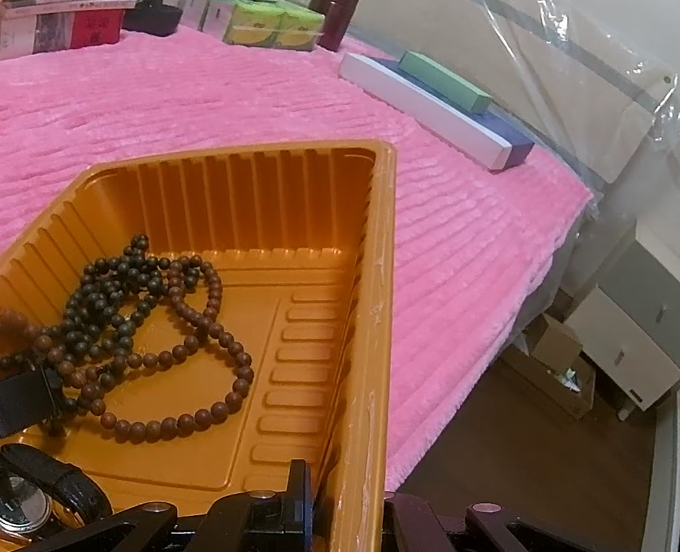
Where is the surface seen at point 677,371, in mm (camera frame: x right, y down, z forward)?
(1042, 244, 1203)

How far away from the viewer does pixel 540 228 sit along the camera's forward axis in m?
0.666

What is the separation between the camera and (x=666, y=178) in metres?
1.319

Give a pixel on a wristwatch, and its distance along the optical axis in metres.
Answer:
(15, 507), 0.130 metres

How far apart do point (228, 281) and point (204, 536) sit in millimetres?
222

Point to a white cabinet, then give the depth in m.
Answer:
(655, 323), 1.214 m

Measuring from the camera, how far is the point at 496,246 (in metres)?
0.543

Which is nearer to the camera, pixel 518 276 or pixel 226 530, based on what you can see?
pixel 226 530

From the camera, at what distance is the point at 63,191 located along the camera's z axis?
0.889ft

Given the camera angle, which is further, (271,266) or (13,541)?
(271,266)

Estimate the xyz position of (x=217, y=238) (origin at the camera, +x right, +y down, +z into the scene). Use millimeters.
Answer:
(-78, -25, 305)

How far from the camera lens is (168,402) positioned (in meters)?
0.212

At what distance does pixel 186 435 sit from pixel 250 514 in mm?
127

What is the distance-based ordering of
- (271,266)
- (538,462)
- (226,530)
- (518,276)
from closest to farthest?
1. (226,530)
2. (271,266)
3. (518,276)
4. (538,462)

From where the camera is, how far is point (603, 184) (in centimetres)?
138.5

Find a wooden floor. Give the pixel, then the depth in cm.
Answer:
[532, 460], 108.4 cm

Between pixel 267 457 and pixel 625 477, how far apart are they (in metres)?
1.408

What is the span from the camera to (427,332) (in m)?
0.368

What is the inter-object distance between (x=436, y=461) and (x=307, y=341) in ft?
2.811

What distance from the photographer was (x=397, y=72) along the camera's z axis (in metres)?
0.901
